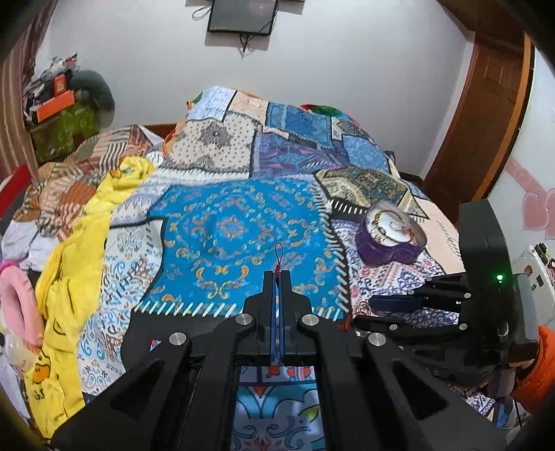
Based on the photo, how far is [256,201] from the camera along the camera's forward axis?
0.302 metres

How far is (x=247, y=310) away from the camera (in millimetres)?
88

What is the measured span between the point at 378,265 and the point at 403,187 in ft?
0.859

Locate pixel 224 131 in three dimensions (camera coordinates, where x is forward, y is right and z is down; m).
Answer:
(0.553, -0.152, -0.261)

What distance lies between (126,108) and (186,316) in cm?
167.5

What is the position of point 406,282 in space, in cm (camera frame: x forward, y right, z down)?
(22.2, 15.8, 7.2)

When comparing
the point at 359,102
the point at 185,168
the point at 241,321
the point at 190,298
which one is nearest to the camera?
the point at 241,321

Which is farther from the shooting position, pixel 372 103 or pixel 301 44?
pixel 372 103

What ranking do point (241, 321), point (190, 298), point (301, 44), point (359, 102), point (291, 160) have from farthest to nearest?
point (359, 102)
point (301, 44)
point (291, 160)
point (190, 298)
point (241, 321)

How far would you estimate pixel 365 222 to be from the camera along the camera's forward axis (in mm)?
256

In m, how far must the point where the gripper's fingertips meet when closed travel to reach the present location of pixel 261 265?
0.077

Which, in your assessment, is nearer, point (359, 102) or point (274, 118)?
point (274, 118)

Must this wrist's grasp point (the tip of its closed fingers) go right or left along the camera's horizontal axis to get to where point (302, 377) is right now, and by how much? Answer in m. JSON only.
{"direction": "right", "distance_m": 0.020}

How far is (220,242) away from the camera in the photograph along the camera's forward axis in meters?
0.243

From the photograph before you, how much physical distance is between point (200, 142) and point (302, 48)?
3.891ft

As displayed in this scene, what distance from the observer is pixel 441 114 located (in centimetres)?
148.0

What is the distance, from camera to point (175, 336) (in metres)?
0.064

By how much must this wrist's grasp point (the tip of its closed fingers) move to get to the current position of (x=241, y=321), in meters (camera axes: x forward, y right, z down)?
(-0.054, -0.014, 0.003)

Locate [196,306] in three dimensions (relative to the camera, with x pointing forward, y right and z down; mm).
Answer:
(171, -73, 74)

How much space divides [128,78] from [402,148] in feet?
8.055

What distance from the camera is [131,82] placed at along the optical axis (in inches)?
38.49

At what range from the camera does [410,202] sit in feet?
1.262

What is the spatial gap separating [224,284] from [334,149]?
0.649 meters

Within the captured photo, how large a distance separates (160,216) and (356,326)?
10.74 inches

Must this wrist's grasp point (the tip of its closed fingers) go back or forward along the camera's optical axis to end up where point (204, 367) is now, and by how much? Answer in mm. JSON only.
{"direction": "back", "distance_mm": 79}

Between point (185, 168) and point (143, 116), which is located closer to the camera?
point (185, 168)

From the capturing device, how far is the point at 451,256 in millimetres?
280
